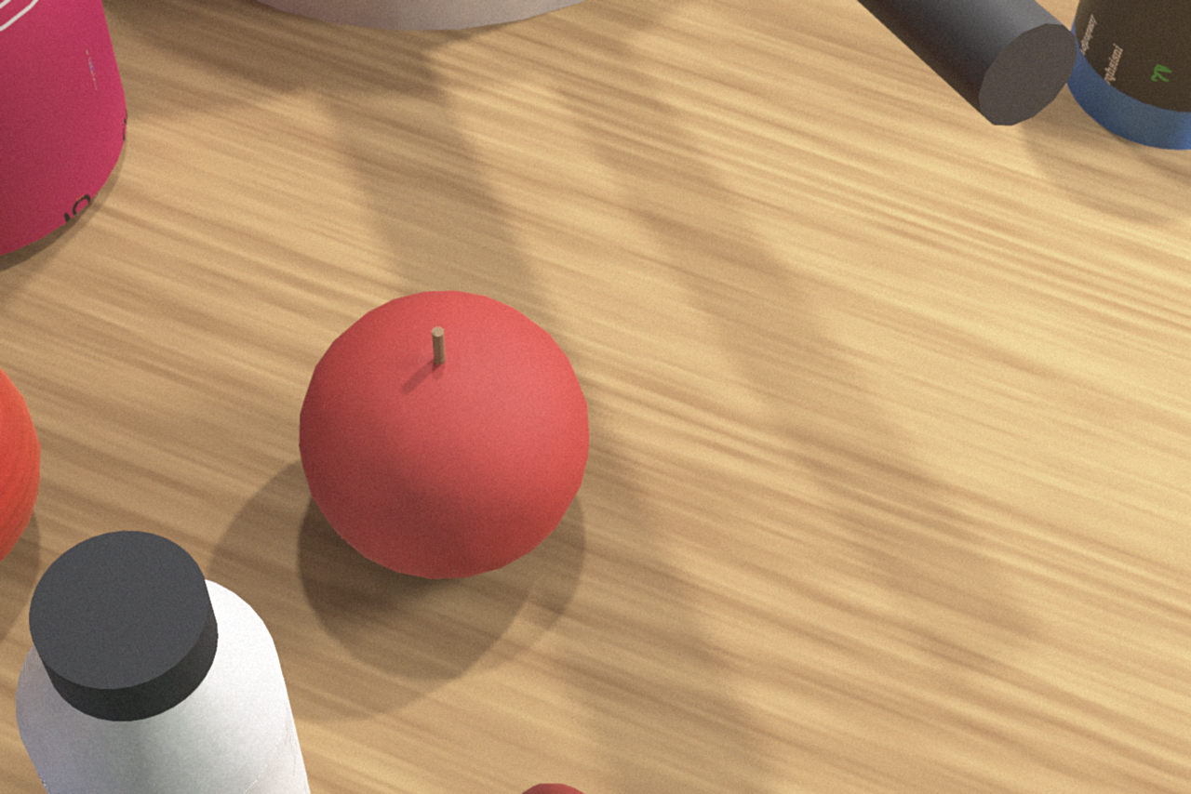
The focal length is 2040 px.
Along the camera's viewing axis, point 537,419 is 428 millimetres out.
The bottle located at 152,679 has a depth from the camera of 337 millimetres.
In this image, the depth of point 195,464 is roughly 479 millimetres.
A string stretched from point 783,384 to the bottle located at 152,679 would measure 204 millimetres.
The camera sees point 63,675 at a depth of 337 millimetres.
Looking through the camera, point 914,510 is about 477 millimetres away.
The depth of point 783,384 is 496 millimetres.
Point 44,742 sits 358 millimetres from the camera.
